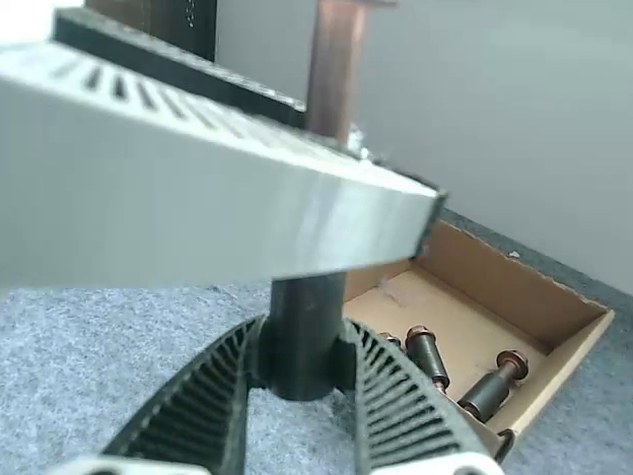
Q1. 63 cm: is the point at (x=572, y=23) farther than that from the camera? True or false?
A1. false

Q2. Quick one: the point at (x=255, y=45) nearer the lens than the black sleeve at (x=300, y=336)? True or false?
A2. false

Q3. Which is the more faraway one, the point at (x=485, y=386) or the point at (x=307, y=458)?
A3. the point at (x=485, y=386)

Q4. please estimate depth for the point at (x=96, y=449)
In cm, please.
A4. roughly 22.3 cm

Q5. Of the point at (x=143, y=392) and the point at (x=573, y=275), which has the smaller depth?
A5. the point at (x=143, y=392)

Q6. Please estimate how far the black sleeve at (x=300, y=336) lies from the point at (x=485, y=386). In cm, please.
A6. roughly 20.5 cm

